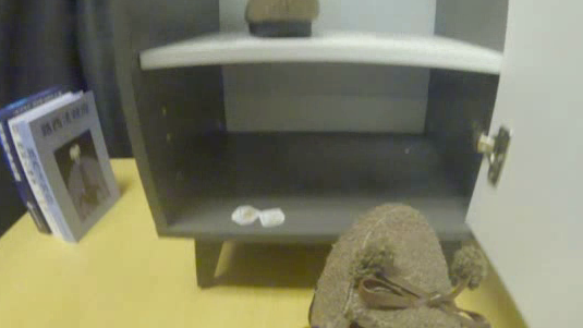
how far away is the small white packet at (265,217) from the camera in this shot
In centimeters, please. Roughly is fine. Roughly 37 centimeters.
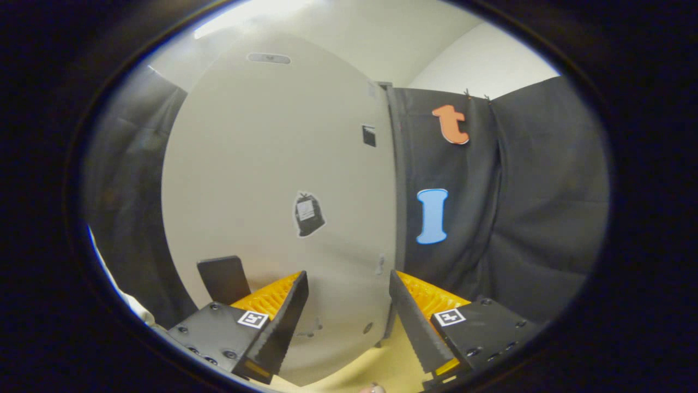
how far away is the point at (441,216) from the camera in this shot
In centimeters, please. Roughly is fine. Roughly 81 centimeters.
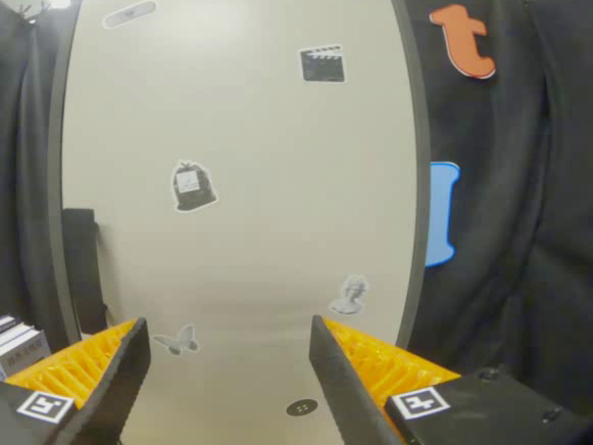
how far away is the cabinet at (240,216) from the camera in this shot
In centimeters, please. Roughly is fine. Roughly 30 centimeters.
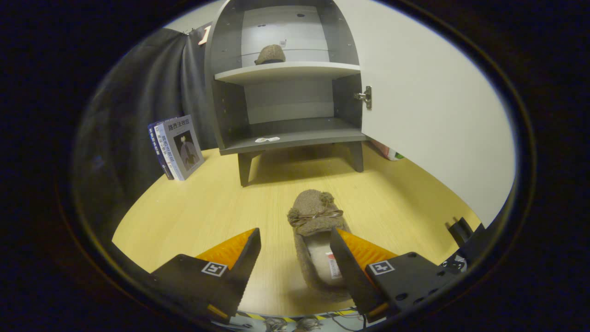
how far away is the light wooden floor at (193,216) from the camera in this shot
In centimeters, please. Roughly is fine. Roughly 29 centimeters.
